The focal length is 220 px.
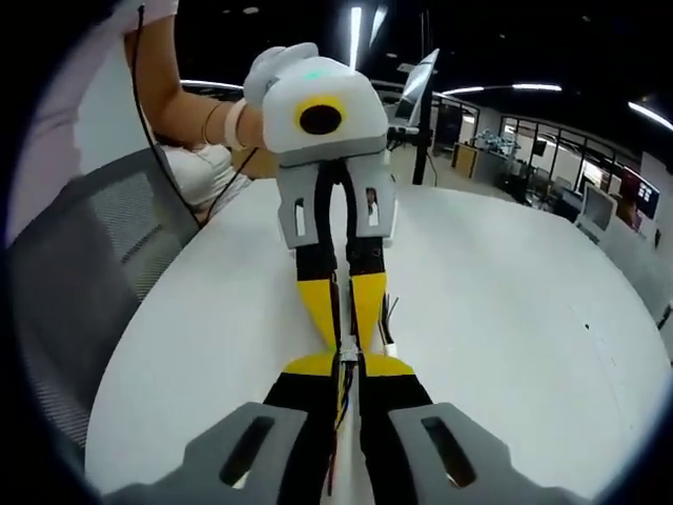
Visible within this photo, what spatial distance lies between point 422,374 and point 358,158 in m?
0.165

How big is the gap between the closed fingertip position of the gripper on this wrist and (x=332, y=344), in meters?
0.018

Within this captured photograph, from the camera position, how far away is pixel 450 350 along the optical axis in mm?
161

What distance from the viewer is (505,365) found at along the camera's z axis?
14.0 centimetres

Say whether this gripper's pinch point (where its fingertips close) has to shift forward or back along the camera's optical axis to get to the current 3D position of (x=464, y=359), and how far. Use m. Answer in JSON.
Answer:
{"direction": "forward", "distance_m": 0.024}

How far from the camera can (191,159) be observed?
595 millimetres

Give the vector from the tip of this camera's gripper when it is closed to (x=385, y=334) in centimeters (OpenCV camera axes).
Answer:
(2.4, 1.3, 4.9)

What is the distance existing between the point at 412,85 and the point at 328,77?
2.101 feet

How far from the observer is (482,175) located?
12.346 feet

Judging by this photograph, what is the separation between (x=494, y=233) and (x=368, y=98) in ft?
1.275

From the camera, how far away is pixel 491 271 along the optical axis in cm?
25.5

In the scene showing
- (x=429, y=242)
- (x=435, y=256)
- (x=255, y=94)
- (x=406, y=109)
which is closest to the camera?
(x=255, y=94)

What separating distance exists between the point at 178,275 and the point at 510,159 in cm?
544.4

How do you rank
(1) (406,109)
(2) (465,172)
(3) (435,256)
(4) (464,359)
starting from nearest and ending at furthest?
(4) (464,359) → (3) (435,256) → (1) (406,109) → (2) (465,172)

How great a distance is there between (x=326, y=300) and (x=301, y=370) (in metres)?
0.052

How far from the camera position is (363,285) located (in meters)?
0.130

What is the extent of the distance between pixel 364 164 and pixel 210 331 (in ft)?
0.616

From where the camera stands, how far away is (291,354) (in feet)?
0.517

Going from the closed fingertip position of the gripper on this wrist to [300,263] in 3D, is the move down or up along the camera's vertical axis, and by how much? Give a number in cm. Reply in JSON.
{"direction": "up", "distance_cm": 4.9}

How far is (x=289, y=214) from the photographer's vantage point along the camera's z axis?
0.146 meters

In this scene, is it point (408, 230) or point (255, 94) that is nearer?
point (255, 94)

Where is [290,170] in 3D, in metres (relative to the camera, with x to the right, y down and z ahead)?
(-0.038, -0.059, 0.147)

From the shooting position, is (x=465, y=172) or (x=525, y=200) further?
(x=465, y=172)

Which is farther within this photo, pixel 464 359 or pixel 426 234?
pixel 426 234

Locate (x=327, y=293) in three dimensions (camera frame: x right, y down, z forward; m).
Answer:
(-0.009, 0.024, 0.131)

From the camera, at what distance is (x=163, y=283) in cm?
20.3

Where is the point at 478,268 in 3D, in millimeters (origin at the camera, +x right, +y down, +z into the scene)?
(184, 21, 259)
